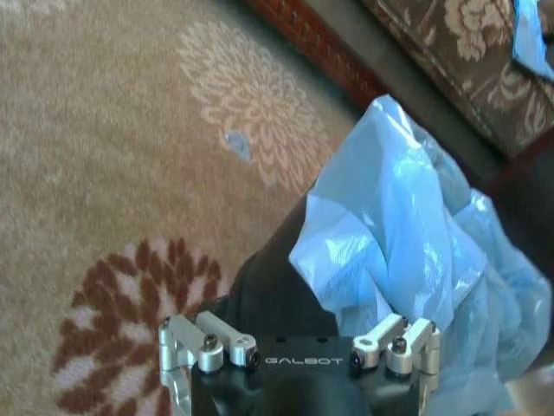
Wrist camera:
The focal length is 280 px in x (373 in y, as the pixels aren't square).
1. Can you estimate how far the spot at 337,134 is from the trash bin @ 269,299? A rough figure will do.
64 cm.
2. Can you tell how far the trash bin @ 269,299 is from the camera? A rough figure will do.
33 cm.
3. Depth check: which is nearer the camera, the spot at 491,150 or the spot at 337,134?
The spot at 337,134.
